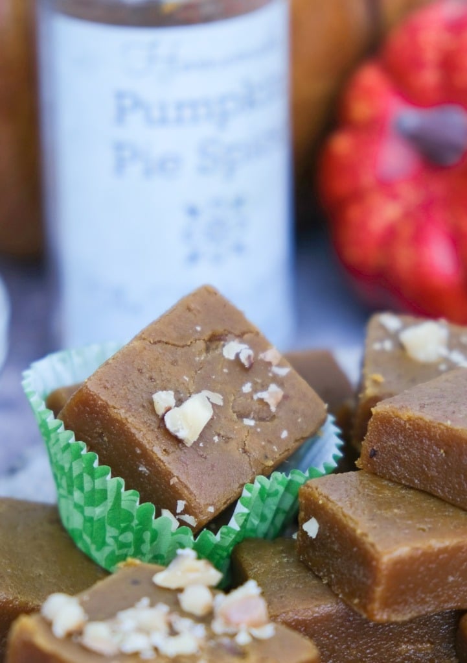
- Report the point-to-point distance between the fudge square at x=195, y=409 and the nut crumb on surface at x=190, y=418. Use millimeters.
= 2
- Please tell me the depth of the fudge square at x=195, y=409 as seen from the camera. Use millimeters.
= 203
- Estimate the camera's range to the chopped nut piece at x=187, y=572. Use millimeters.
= 187
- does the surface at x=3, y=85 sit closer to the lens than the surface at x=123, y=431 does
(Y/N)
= N.
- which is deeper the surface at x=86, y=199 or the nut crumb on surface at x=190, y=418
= surface at x=86, y=199
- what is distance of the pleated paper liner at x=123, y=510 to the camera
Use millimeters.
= 206
